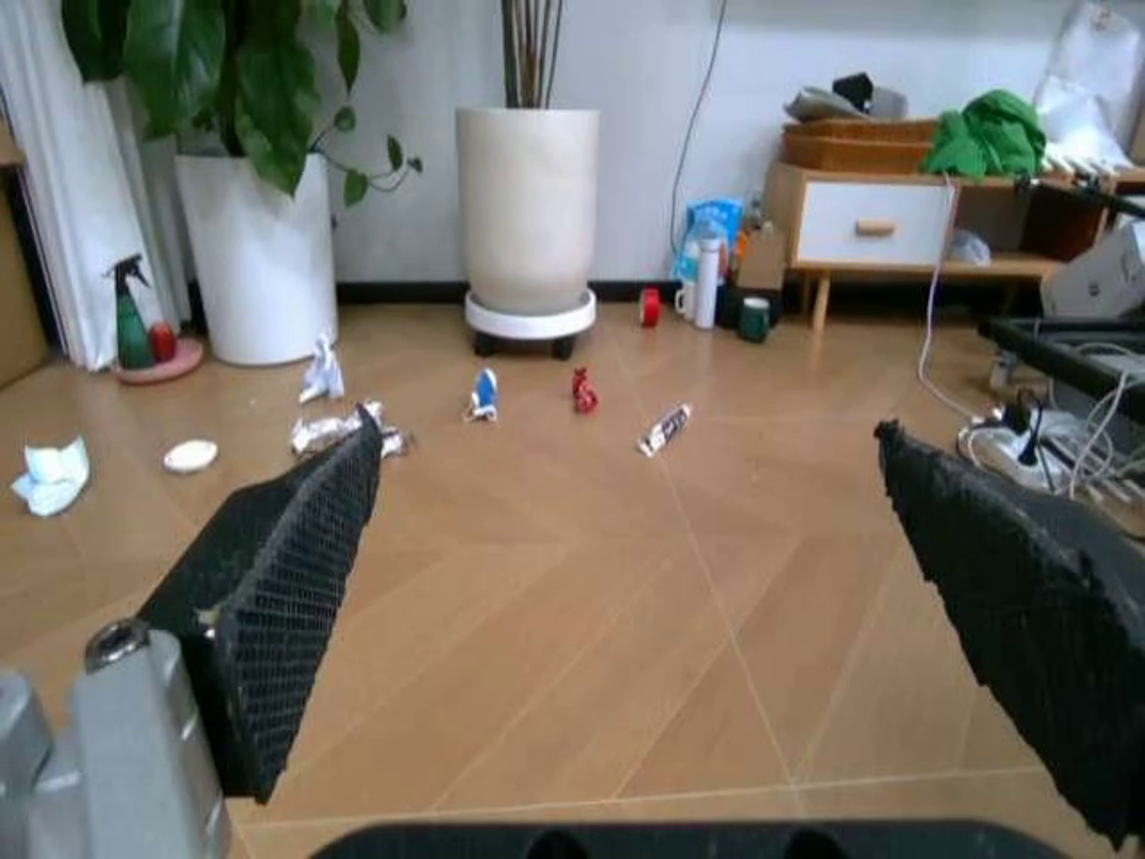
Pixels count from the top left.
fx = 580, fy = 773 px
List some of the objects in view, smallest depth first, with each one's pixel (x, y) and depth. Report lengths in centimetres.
1. crumpled white tissue: [52, 480]; 102.4 cm
2. silver candy wrapper: [664, 430]; 125.3 cm
3. blue candy wrapper: [483, 398]; 135.4 cm
4. red candy wrapper: [585, 399]; 136.2 cm
5. crumpled white tissue: [322, 376]; 139.4 cm
6. green spray bottle: [135, 351]; 144.0 cm
7. white plant pot: [528, 178]; 145.3 cm
8. white plant pot: [263, 255]; 147.2 cm
9. green cloth: [999, 133]; 171.7 cm
10. wooden TV cabinet: [836, 224]; 173.1 cm
11. dark green mug: [754, 323]; 173.4 cm
12. white bottle: [707, 285]; 180.7 cm
13. red tape roll: [650, 299]; 183.6 cm

